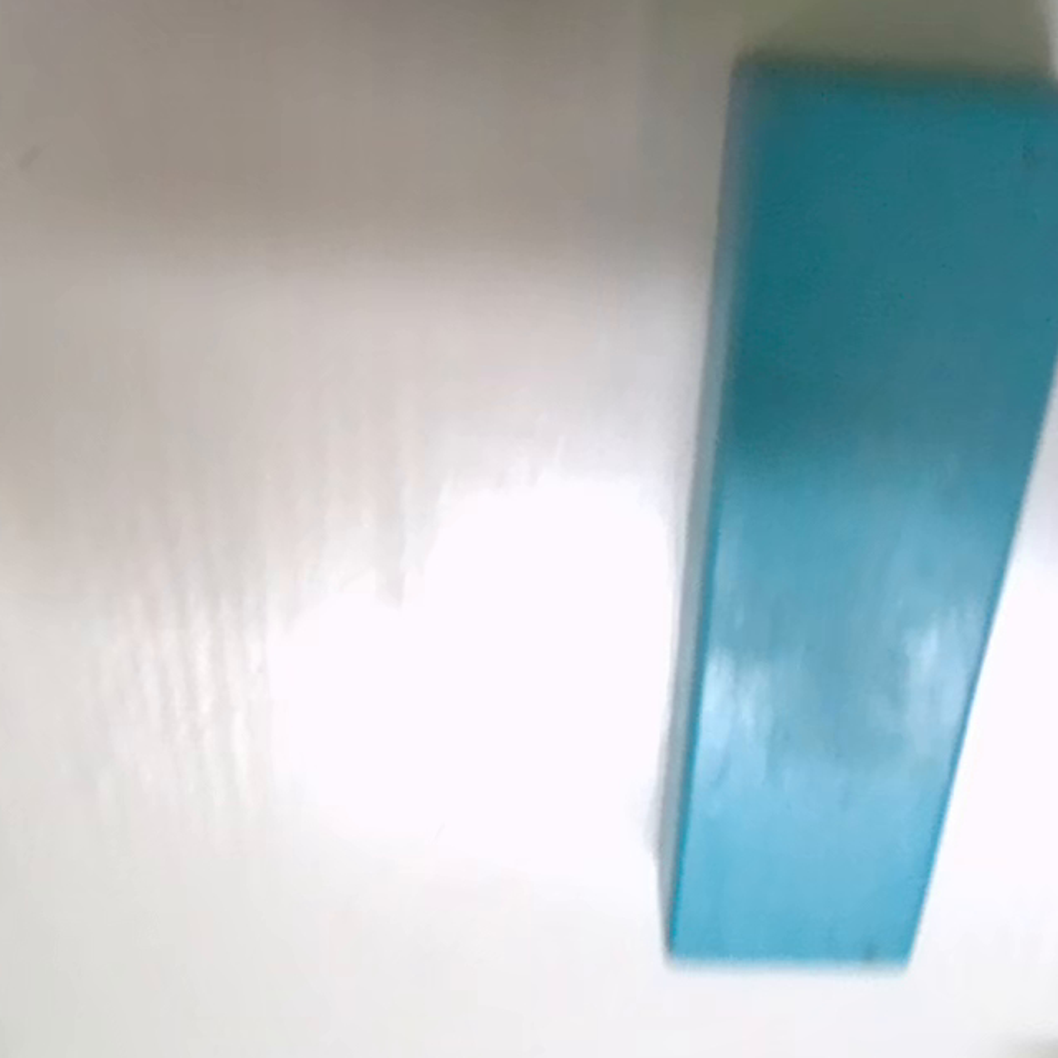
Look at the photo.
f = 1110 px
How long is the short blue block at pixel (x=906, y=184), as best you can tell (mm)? I'd say 88 mm.
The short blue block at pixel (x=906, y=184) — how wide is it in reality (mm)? Around 29 mm across.
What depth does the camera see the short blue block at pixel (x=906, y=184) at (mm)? Approximately 87 mm.
